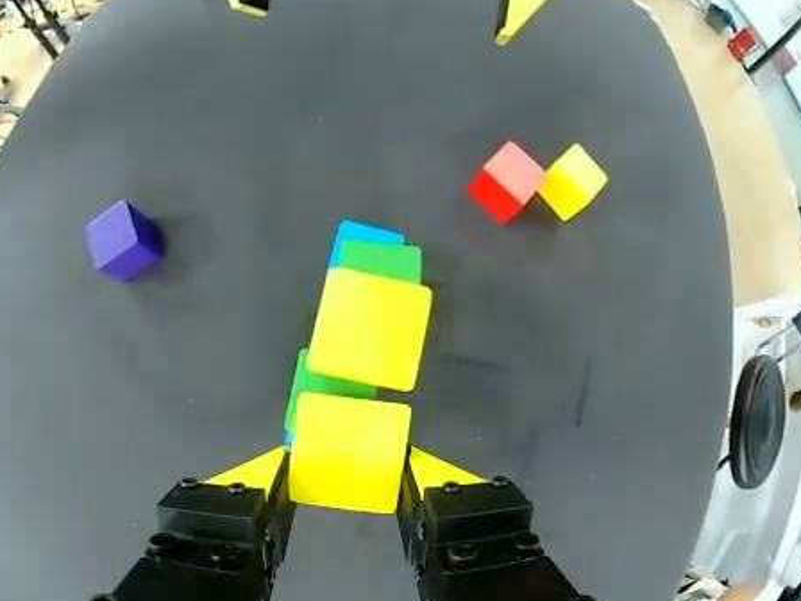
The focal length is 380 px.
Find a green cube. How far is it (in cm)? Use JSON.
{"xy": [385, 260], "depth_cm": 14.3}
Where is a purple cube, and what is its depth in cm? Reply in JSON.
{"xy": [126, 245], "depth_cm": 16.5}
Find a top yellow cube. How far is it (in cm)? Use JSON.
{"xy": [574, 179], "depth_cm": 18.3}
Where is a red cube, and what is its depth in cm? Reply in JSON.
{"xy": [512, 176], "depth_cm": 18.1}
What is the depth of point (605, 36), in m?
0.249
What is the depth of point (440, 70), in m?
0.224
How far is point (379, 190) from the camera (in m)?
0.206
